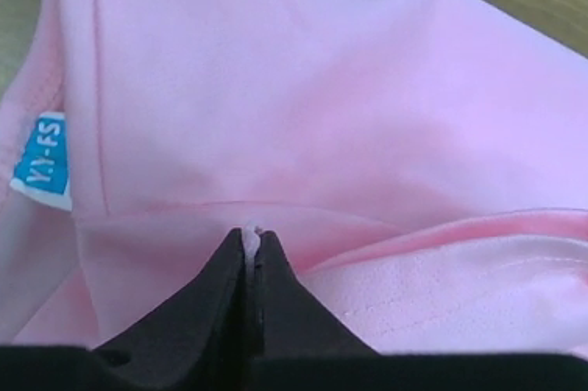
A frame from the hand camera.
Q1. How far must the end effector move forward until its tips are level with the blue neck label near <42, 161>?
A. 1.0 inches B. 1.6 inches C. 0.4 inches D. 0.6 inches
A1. A.

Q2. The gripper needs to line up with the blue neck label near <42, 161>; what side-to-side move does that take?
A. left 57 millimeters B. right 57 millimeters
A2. A.

